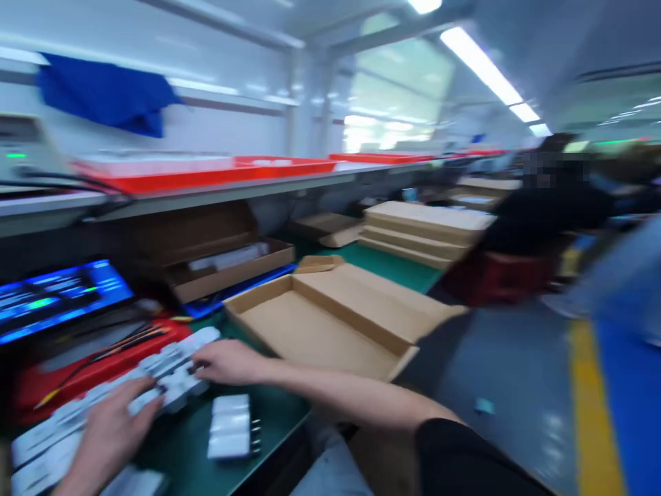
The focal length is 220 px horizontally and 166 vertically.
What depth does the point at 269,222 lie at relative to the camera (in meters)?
1.059

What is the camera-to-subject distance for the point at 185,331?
1.648ft

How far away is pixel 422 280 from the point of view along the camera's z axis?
0.937 metres

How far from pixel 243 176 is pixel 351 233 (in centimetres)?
76.5

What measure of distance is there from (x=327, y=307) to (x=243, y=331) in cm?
23.5

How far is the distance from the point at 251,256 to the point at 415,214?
68.5cm

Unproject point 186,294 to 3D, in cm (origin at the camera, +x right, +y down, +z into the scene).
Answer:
(-42.2, 18.2, 57.2)

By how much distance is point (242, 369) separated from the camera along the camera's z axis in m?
0.344

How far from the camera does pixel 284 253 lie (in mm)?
752

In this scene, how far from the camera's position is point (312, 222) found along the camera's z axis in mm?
1241

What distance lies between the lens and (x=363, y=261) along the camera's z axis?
998mm

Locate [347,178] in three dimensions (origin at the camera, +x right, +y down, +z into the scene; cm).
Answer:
(5.8, -34.4, 86.6)

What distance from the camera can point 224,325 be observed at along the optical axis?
548 millimetres

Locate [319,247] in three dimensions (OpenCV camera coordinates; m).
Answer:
(-0.060, -0.001, 1.083)

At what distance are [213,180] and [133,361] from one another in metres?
0.558

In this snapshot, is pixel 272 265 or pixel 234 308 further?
pixel 272 265

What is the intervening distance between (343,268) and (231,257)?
0.445 meters

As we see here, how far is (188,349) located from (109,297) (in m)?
0.259

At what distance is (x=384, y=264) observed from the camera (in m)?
1.005
